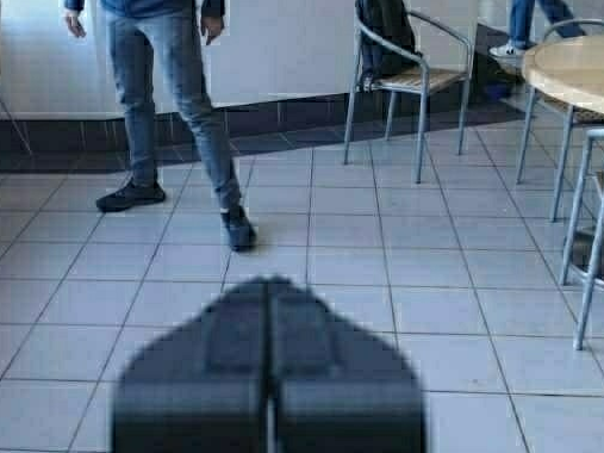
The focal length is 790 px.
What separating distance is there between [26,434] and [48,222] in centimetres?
114.4

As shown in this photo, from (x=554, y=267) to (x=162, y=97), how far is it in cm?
178.2

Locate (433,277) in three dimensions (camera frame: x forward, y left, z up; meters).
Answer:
(2.488, -0.410, -0.159)

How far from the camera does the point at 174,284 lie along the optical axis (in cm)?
245.4

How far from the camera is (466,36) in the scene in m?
3.76

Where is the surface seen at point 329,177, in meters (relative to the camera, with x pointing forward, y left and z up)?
(3.196, -0.110, 0.198)

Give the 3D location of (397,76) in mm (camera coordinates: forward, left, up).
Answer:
(3166, -374, 588)

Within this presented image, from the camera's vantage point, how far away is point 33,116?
332.8 cm

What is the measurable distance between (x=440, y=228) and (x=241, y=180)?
843 mm

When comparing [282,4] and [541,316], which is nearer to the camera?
[541,316]

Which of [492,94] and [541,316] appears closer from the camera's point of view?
[541,316]

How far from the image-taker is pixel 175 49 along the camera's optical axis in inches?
96.23

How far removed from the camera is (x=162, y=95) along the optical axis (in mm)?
3405

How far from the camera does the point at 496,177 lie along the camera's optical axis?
319.2 centimetres

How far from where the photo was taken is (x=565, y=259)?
8.029ft

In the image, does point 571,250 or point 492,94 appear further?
point 492,94

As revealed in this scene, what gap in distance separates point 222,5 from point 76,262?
37.13 inches

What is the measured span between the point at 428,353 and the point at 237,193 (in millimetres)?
896

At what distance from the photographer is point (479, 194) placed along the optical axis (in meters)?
3.03

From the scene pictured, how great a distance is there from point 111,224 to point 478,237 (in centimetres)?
128.7

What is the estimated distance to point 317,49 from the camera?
11.584 ft
